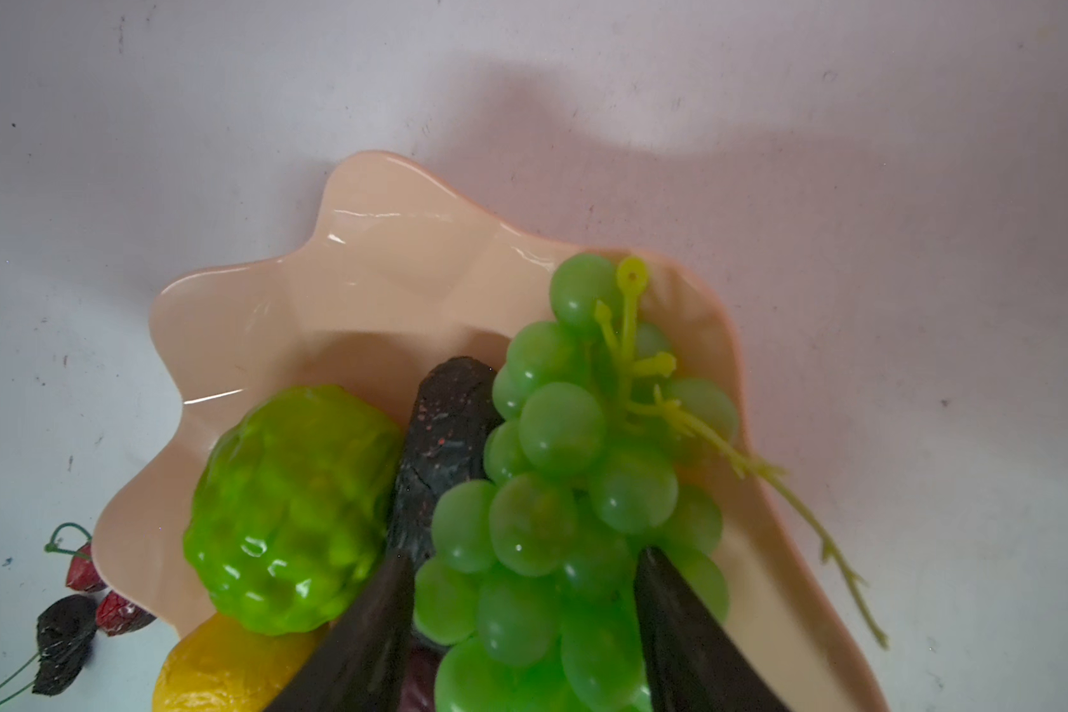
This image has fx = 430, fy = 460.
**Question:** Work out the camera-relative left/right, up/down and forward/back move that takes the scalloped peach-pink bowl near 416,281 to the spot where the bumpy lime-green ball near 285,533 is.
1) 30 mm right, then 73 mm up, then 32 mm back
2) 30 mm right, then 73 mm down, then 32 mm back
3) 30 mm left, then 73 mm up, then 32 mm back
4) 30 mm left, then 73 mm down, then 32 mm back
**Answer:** 4

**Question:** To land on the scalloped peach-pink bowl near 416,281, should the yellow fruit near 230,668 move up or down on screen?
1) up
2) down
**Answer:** 1

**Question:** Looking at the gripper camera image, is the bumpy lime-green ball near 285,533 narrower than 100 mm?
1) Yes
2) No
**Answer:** 1

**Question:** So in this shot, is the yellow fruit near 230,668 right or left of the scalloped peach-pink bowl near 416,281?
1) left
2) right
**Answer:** 1

